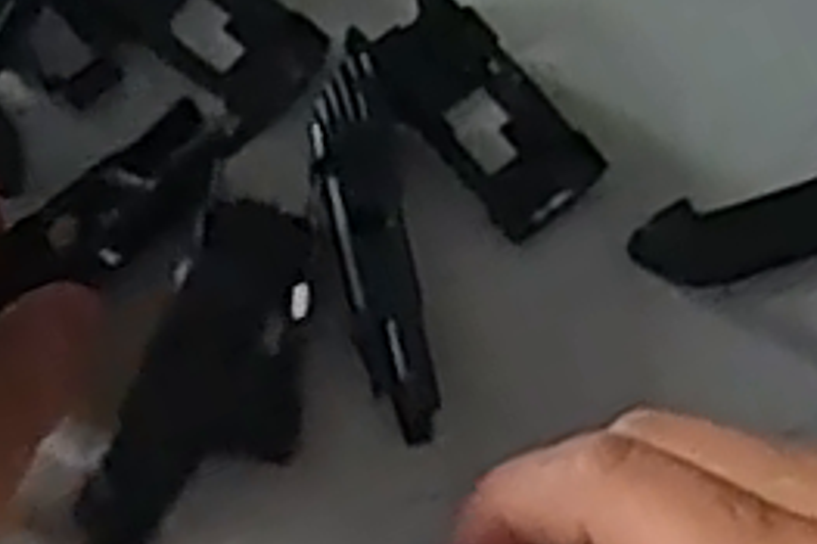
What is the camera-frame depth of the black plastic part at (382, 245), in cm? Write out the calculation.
Opposite edges: (342, 59), (407, 443)
Real span parallel to the image plane: about 7.3 cm
Span in the image = sqrt((407 - 342)^2 + (443 - 59)^2) = 389 px
Focal length: about 1780 px
Depth = focal length * real span / span in the image = 1780 * 7.3 / 389 = 33.4 cm
